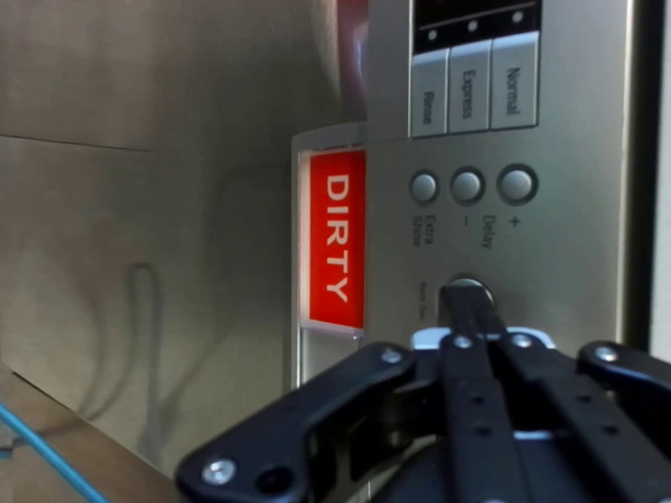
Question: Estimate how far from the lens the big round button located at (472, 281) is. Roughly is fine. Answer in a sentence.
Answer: The camera is separated from the big round button located at (472, 281) by 17 centimeters.

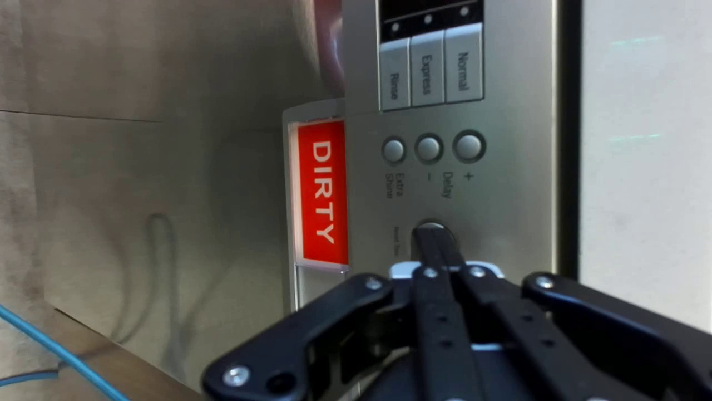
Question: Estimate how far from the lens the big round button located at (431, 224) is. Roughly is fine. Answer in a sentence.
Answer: The camera is separated from the big round button located at (431, 224) by 18 centimeters.

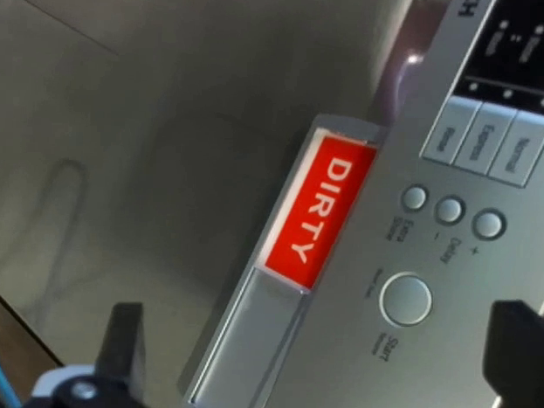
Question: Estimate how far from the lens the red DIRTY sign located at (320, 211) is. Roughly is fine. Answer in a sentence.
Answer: The camera is separated from the red DIRTY sign located at (320, 211) by 33 centimeters.

